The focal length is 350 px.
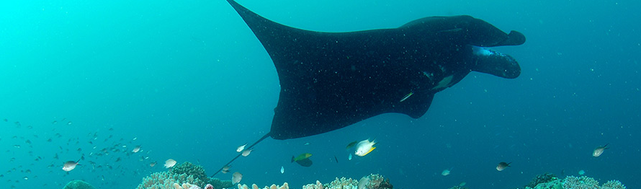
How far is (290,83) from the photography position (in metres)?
5.85

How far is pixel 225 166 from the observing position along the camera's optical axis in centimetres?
852

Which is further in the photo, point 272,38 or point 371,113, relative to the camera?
point 371,113

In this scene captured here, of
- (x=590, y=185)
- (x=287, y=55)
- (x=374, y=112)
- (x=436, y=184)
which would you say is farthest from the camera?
(x=436, y=184)

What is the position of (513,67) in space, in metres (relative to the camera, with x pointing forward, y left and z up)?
(7.09, -3.77, 0.53)

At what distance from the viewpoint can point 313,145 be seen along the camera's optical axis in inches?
2439

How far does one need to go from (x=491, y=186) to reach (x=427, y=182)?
20.3 feet

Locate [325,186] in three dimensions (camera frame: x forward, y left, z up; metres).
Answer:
(4.35, -0.05, -1.15)

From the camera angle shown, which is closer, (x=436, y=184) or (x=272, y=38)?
(x=272, y=38)

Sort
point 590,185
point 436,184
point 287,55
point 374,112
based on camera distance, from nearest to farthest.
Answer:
1. point 590,185
2. point 287,55
3. point 374,112
4. point 436,184

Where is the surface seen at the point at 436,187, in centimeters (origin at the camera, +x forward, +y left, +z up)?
(3567, -1161, -935)

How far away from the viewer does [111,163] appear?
62.0 metres

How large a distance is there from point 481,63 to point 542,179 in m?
2.34

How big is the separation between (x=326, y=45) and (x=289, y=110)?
1.37 m

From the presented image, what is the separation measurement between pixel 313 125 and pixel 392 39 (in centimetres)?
203

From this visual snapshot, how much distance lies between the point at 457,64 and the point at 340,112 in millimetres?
2248

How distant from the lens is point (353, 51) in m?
5.53

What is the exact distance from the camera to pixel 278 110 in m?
6.11

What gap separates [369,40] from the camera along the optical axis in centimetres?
545

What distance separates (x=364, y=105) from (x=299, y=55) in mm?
1599

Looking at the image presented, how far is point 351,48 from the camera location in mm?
5498

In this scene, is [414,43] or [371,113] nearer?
[414,43]

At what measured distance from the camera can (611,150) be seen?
204ft
